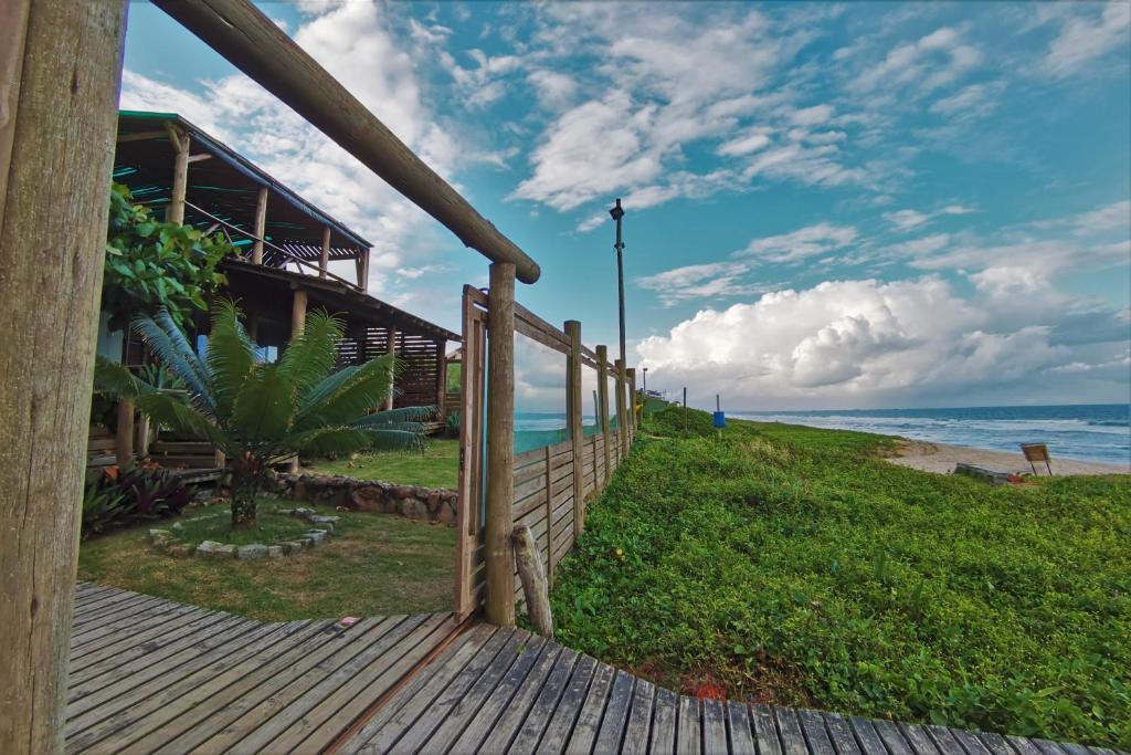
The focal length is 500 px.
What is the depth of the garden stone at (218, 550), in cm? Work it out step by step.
Edge pixels: (196, 547), (235, 551)
Physical size ≈ 38.4 cm
Size in pixels = √((235 − 196)² + (551 − 547)²) = 39 px
Distance = focal length × physical size ÷ size in pixels = 500 × 38.4 ÷ 39 = 492.3 cm
